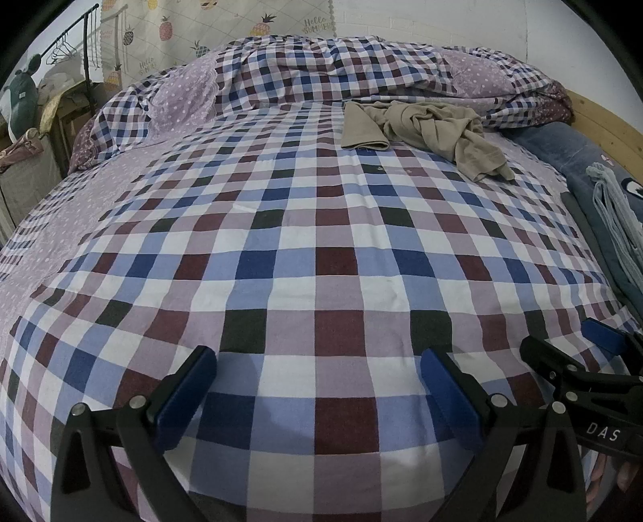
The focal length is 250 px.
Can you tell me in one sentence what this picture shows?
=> It shows a bed with a blue, maroon and white checked cover, some clothing lying on it, and black gripper jaws with blue pads in the foreground.
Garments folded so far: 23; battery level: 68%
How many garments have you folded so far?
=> I have folded 23 garments so far.
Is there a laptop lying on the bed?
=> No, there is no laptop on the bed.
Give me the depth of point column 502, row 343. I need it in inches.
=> Approx. 4.3 inches
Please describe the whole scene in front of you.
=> You are looking at a bed covered with checked fabric in blue, maroon, dark green and white, with a crumpled olive-beige garment near the far side. Folded dark blue-grey fabric lies along the right edge, and a fruit-patterned curtain or cloth hangs in the background. Black gripper jaws with blue pads reach in from the bottom.
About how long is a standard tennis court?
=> A standard tennis court is about 23.8 metres long.
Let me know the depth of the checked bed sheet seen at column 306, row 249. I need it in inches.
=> Approx. 6.2 inches
